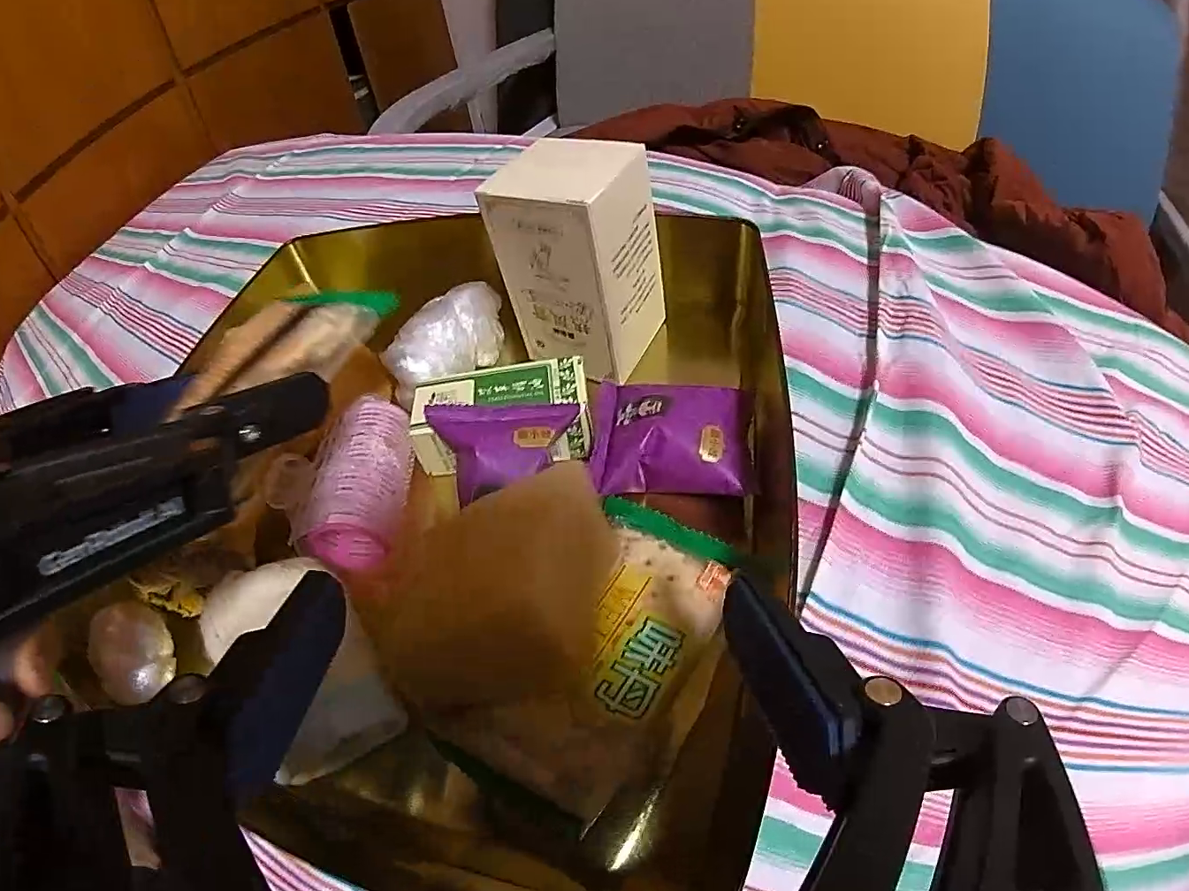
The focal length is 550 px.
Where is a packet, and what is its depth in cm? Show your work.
Pixel: (659, 438)
Endpoints: (595, 439), (746, 441)
Span in the image = √((746 − 595)² + (441 − 439)²) = 151 px
True span ≈ 5.6 cm
Depth = focal length × true span ÷ span in the image = 550 × 5.6 ÷ 151 = 20.4 cm
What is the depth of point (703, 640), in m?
0.149
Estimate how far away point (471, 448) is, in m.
0.186
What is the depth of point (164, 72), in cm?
64.6
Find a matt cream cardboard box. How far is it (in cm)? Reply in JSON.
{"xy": [571, 227], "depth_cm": 18.2}
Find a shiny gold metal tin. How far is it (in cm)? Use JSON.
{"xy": [655, 877], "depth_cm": 12.0}
